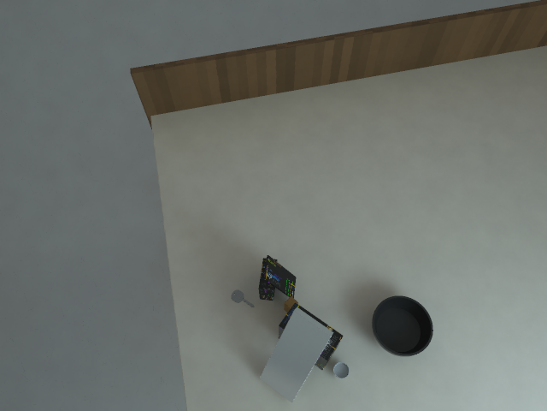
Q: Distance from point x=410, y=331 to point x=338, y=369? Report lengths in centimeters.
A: 17.8
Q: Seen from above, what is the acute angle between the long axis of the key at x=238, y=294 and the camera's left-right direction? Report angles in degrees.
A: 33
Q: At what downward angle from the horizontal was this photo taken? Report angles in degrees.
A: 61
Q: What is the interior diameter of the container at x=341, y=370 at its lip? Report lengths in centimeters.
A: 3.1
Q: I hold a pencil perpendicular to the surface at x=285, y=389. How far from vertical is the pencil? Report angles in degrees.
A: 54
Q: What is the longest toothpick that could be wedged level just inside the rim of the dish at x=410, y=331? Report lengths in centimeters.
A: 11.8
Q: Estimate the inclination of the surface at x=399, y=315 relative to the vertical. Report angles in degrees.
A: 90
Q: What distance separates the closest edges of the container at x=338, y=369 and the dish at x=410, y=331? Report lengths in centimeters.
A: 8.0
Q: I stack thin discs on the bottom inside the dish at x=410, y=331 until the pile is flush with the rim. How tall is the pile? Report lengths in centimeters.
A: 4.0
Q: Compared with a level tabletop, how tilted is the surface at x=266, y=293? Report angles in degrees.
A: 89
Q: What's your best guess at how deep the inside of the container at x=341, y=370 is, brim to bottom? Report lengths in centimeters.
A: 1.0
